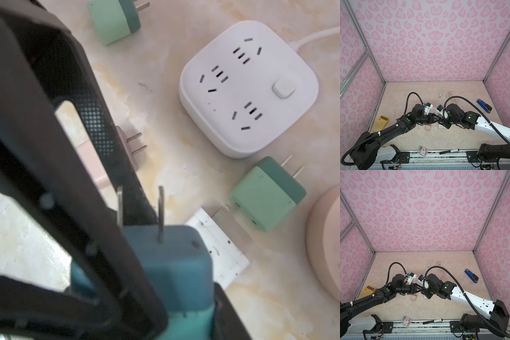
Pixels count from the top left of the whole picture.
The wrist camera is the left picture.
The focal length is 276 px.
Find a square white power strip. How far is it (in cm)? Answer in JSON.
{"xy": [248, 87], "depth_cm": 23.7}
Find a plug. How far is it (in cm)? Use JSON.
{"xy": [165, 268], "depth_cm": 7.4}
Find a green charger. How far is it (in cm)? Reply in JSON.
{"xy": [267, 194], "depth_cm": 22.1}
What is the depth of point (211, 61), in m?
0.246
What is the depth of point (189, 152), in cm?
26.2
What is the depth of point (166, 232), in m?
0.091
